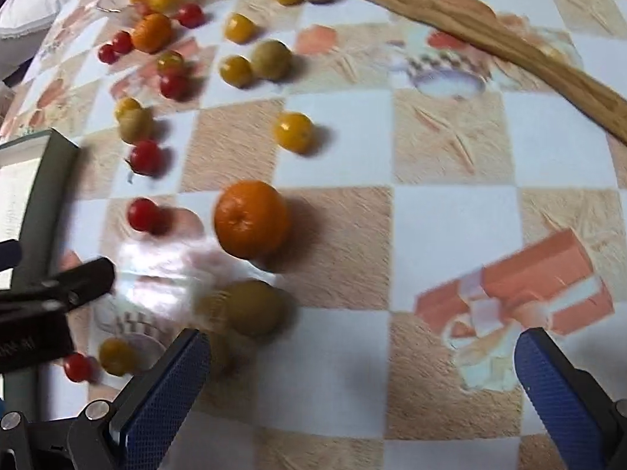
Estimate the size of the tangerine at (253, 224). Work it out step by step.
True span ~ 3.9 cm
Edges: (231, 184), (271, 256)
Span in the image = sqrt((271 - 231)**2 + (256 - 184)**2) = 82 px
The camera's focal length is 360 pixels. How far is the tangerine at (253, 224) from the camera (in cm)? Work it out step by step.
Distance from the camera = focal length * true span / span in the image = 360 * 3.9 / 82 = 17.1 cm
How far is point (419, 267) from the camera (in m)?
0.173
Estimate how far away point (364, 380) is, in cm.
16.1
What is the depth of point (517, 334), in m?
0.157
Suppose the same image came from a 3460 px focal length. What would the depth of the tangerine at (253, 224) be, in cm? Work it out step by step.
Distance from the camera = focal length * true span / span in the image = 3460 * 3.9 / 82 = 164.6 cm
